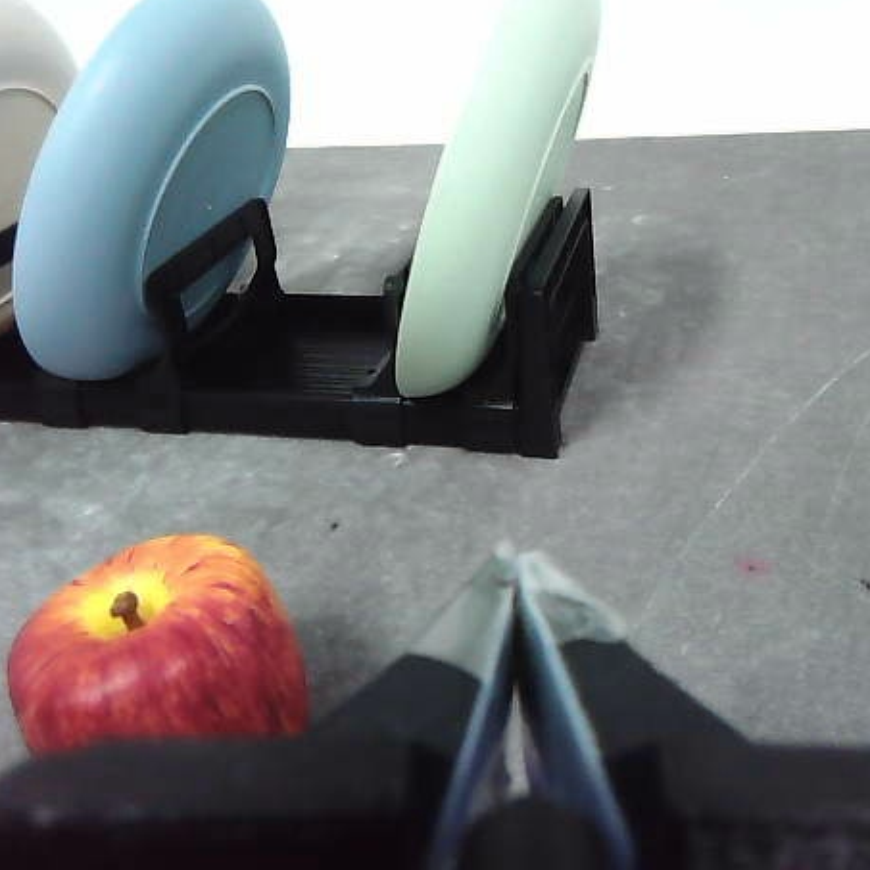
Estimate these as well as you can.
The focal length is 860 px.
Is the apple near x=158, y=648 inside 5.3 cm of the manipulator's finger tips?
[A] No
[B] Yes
A
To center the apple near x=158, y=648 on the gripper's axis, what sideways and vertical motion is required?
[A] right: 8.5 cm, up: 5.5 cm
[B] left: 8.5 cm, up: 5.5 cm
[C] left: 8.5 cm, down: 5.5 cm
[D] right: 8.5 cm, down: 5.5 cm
C
